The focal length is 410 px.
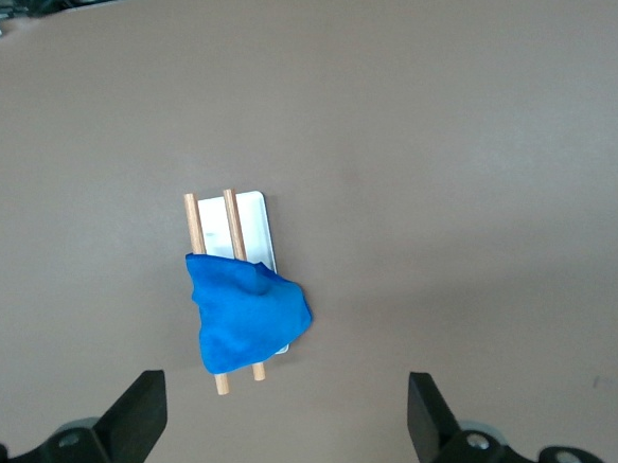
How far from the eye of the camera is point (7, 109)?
2.023 feet

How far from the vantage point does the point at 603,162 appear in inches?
23.65

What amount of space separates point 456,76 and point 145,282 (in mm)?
553

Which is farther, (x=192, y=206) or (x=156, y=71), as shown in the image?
(x=156, y=71)

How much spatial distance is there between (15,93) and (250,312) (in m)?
0.491

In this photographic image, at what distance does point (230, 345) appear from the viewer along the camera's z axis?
1.588 ft

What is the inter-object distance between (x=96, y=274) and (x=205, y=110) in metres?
0.296

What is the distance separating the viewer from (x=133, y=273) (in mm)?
618

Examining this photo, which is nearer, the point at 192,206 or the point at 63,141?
the point at 192,206

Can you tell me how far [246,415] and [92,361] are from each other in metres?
0.249

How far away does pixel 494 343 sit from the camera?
1.998 feet

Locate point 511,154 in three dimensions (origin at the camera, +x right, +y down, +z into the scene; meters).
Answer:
(0.299, -0.114, 0.603)

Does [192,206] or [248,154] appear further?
[248,154]

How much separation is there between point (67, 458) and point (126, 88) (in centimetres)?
61.5

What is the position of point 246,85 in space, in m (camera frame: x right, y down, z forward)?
(-0.092, -0.215, 0.609)

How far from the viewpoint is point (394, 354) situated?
0.613 metres

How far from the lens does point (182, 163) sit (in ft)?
2.012

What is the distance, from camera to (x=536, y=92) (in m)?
0.601

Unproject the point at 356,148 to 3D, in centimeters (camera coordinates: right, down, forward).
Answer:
(7.0, -12.1, 60.8)

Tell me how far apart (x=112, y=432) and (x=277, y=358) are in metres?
0.520

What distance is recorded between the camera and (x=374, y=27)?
1.981 ft
